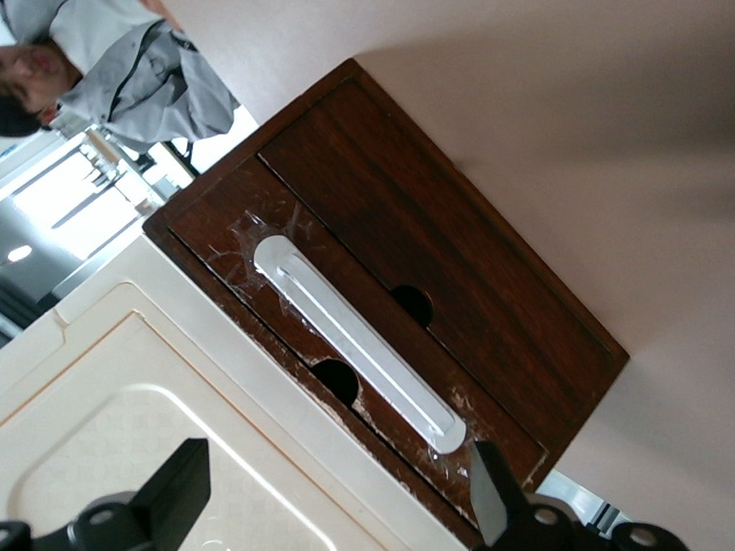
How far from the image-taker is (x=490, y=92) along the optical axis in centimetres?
28.1

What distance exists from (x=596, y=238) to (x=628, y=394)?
0.700 ft

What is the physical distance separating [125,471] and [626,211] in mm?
356

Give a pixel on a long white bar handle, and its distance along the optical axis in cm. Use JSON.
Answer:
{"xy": [356, 339], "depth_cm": 29.3}

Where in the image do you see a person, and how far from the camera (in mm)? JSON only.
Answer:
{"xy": [103, 69], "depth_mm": 1021}

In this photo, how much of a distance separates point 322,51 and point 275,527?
376mm

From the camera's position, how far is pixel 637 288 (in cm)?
31.6

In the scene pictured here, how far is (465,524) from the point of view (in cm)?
33.3

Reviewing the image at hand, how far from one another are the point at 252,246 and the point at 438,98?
171mm

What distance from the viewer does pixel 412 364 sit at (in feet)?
1.10

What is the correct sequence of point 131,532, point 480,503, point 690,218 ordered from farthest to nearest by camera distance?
1. point 690,218
2. point 480,503
3. point 131,532

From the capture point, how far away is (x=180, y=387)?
11.69 inches

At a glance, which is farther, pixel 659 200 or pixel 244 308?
pixel 244 308

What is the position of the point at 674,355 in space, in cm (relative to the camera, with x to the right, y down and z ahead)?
(23.5, 5.6, 34.2)

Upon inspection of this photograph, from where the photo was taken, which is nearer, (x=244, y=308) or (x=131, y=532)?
(x=131, y=532)

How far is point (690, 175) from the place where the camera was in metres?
0.23

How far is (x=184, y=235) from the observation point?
1.010ft

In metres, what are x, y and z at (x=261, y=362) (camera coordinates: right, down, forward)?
(-0.077, 0.056, 0.311)

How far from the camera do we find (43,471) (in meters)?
0.27
